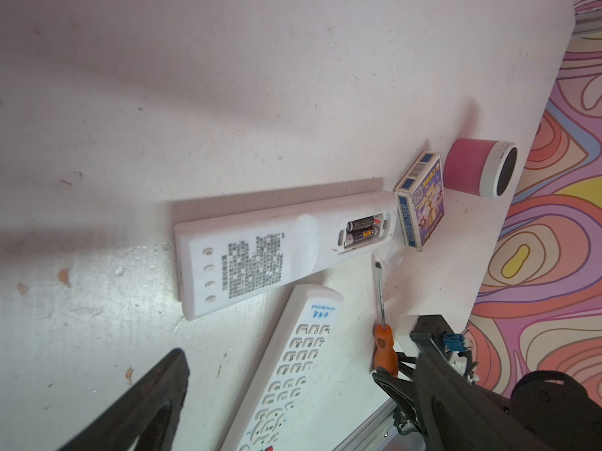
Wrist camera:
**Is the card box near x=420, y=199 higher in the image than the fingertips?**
Yes.

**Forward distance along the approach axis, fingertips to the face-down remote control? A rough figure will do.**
0.06 metres.

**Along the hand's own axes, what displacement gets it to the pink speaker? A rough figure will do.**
Go 0.20 metres right, 0.01 metres up and 0.22 metres forward.

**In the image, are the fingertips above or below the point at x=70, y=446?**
In the image, the fingertips are above the point at x=70, y=446.

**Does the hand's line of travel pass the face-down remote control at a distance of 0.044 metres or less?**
yes

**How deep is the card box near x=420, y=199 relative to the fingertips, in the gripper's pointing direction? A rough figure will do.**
0.17 metres or so.

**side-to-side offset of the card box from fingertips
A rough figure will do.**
It's 0.12 metres right.

